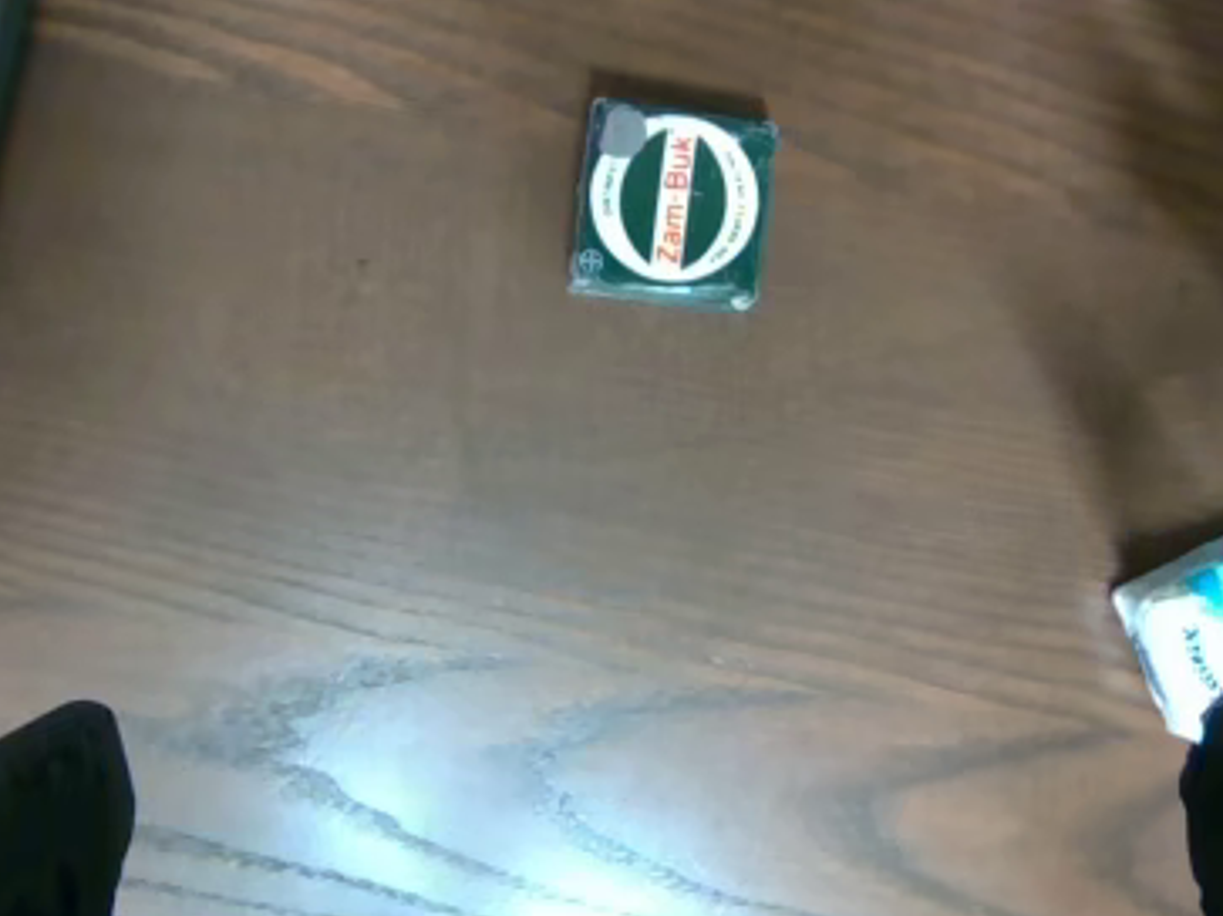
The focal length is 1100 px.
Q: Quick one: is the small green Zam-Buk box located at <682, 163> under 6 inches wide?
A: Yes.
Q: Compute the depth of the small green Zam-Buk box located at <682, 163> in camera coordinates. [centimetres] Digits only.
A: 36.3
